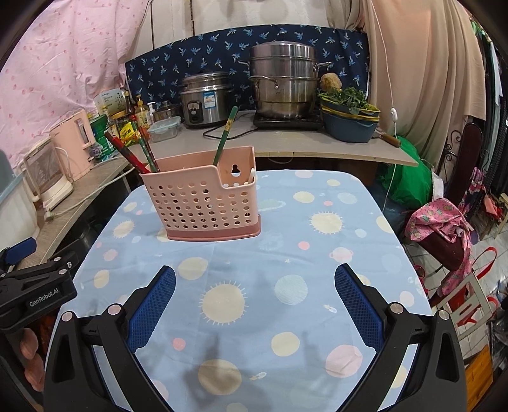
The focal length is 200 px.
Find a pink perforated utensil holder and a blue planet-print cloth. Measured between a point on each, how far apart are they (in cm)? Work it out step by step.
Pink perforated utensil holder: at (194, 206), depth ≈ 30.6 cm
Blue planet-print cloth: at (254, 331), depth ≈ 22.1 cm
Gap across the image ≈ 18.8 cm
Depth gap = 30.6 - 22.1 = 8.5 cm
Straight-line distance = sqrt(gap across the image^2 + depth gap^2) = sqrt(18.8^2 + 8.5^2) = 20.6 cm
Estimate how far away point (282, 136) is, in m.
0.674
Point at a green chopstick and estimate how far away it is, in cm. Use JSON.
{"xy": [221, 145], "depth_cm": 28.2}
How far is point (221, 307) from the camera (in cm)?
24.9
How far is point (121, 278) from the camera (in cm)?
28.7
